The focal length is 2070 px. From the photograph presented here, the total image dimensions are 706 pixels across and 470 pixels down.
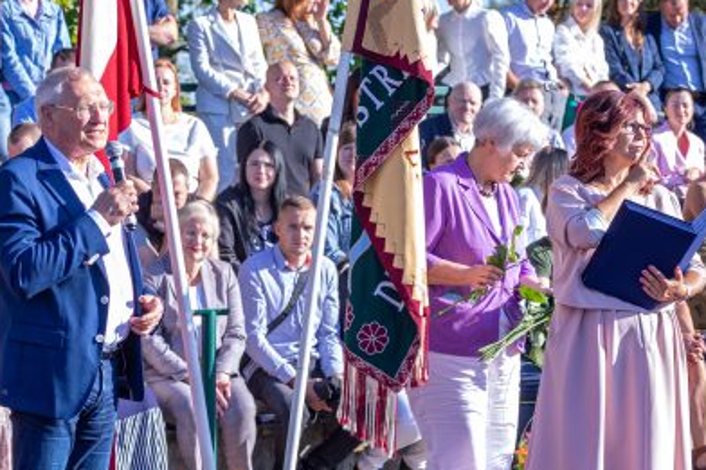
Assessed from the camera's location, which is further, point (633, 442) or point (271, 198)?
point (271, 198)

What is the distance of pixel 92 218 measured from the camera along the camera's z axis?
680cm

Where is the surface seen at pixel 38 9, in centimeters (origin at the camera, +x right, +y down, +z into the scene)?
(-216, -155, 1421)

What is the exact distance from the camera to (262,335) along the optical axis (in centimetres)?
1146

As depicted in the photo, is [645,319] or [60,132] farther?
[645,319]

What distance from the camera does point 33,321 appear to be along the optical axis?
269 inches

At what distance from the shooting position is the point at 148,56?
26.7 feet

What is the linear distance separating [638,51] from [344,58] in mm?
8938

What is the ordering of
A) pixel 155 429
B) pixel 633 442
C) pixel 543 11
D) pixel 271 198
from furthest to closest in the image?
pixel 543 11, pixel 271 198, pixel 155 429, pixel 633 442

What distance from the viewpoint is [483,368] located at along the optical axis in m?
9.21

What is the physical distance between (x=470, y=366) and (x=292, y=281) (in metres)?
2.61

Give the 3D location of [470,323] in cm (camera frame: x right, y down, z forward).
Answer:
(52, 39, 917)

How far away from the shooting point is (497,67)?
52.8ft

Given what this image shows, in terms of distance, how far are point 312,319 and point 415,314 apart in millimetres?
508

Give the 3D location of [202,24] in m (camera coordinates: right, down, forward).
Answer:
(-1.07, -1.49, 14.72)

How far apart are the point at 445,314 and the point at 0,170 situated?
9.45 feet

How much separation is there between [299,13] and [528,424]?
4414 millimetres

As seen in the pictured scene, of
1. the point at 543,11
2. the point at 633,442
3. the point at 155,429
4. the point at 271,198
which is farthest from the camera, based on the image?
the point at 543,11

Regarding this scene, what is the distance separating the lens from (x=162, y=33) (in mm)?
14891

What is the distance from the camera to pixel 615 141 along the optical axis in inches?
323

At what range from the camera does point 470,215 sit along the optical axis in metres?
9.27

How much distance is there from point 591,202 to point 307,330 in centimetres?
132
